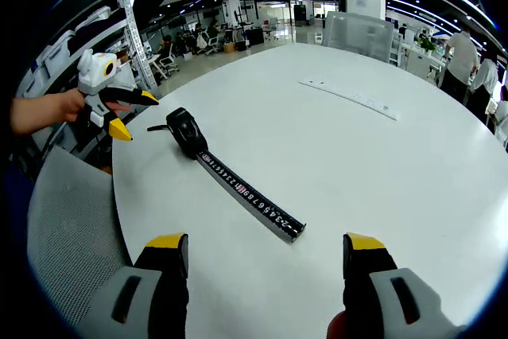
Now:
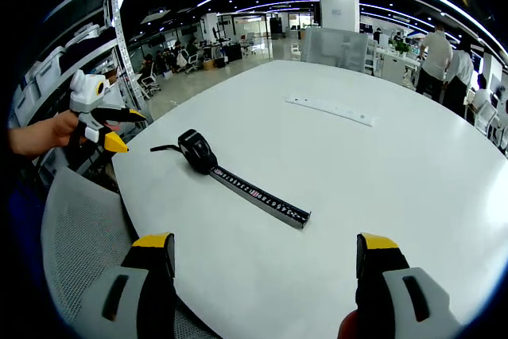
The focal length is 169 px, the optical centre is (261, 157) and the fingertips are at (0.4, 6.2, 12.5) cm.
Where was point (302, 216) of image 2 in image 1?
[294, 228]
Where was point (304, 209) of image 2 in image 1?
[297, 219]
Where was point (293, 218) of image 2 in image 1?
[282, 228]
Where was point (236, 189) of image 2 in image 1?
[221, 181]
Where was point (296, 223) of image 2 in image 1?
[285, 235]
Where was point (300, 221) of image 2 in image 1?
[291, 234]
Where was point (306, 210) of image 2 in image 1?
[299, 221]
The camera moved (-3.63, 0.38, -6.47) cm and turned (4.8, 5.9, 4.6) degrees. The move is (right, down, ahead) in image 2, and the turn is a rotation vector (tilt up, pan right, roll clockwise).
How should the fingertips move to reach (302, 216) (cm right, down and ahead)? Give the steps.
In image 1: (294, 228)
Lens distortion: small
With the camera's turn undone = (294, 228) rotated by (-4.8, -5.9, -4.6) degrees = (283, 242)
Shift in y = 242 - 216 = 26 px
Pixels from centre = 242 - 157 = 85 px
Depth = (focal length * move down - pixels from centre * move ahead) / shift = (169 * 0.38 - 85 * (-6.47)) / 26 = (64.22 - (-549.95)) / 26 = 614.17 / 26 = 23.6 cm
Right of the camera ~ 6.2 cm
Down from the camera ~ 8.9 cm
Offset = (right, down, depth) - fingertips = (6.2, 8.9, 23.6) - (0.4, 6.2, 12.5) = (5.8, 2.7, 11.1) cm
Would the fingertips close on that exact spot? no
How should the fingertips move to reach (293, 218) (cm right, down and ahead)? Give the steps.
In image 1: (282, 228)
Lens distortion: small
With the camera's turn undone = (282, 228) rotated by (-4.8, -5.9, -4.6) degrees = (271, 243)
Shift in y = 243 - 218 = 25 px
Pixels from centre = 243 - 157 = 86 px
Depth = (focal length * move down - pixels from centre * move ahead) / shift = (169 * 0.38 - 86 * (-6.47)) / 25 = (64.22 - (-556.42)) / 25 = 620.64 / 25 = 24.8 cm
Right of the camera ~ 5.1 cm
Down from the camera ~ 9.6 cm
Offset = (right, down, depth) - fingertips = (5.1, 9.6, 24.8) - (0.4, 6.2, 12.5) = (4.7, 3.4, 12.3) cm
Would the fingertips close on that exact spot? no
